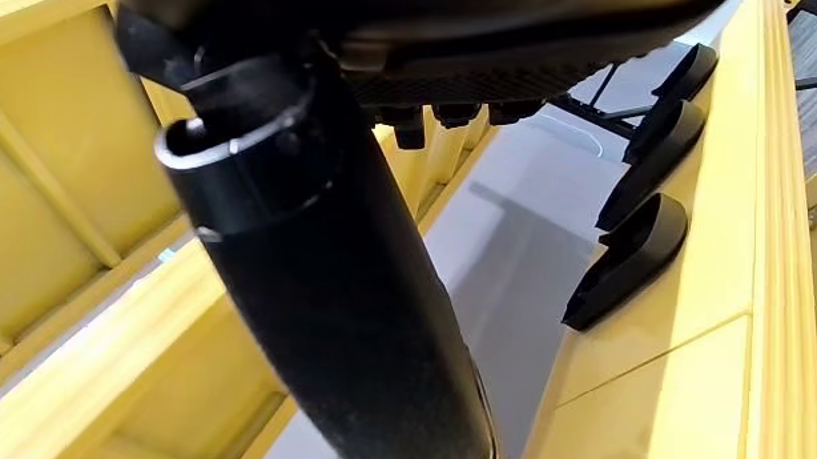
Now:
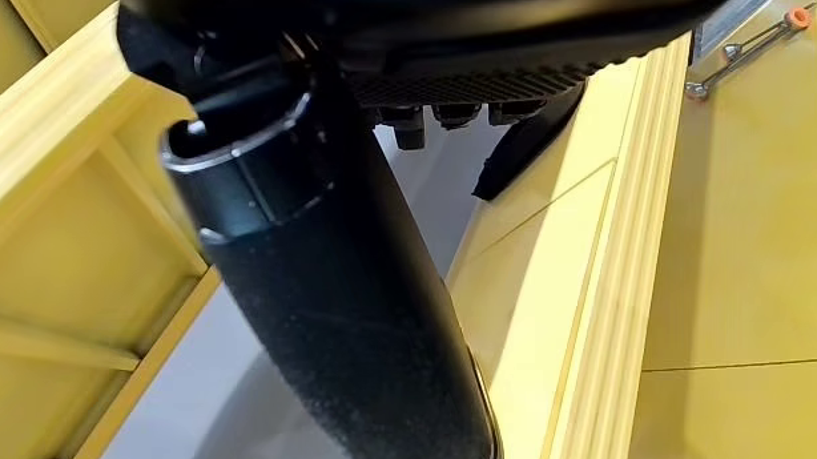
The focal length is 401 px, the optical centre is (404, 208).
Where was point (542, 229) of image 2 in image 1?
[664, 381]
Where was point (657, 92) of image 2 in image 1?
[782, 238]
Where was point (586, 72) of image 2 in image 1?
on the gripper
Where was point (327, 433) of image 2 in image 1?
on the gripper
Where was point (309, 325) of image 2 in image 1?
on the gripper
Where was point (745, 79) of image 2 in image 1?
out of view
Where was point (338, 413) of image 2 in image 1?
on the gripper
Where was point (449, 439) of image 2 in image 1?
on the gripper
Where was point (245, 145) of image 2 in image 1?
on the gripper
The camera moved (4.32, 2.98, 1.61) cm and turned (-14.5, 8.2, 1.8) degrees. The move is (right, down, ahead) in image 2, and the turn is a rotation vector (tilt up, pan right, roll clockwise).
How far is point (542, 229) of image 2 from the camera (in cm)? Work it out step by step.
Match in image 1: (664, 381)
Lens distortion: small
Without the rotation = (664, 381) rotated by (14.5, -8.2, -1.8) degrees = (578, 256)
Parallax in x = 578 - 542 = 36 px
Pixels from centre = 578 - 404 = 174 px
Depth = (focal length * move right - pixels from centre * move ahead) / parallax = (401 * 4.32 - 174 * 1.61) / 36 = (1732.32 - 280.14) / 36 = 1452.18 / 36 = 40.3 cm
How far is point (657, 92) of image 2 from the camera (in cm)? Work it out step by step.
Match in image 1: (782, 238)
Lens distortion: small
Without the rotation = (782, 238) rotated by (14.5, -8.2, -1.8) degrees = (690, 128)
Parallax in y = 128 - 92 = 36 px
Pixels from centre = 128 - 208 = -80 px
Depth = (focal length * move down - pixels from centre * move ahead) / parallax = (401 * 2.98 - (-80) * 1.61) / 36 = (1194.98 - (-128.8)) / 36 = 1323.78 / 36 = 36.8 cm
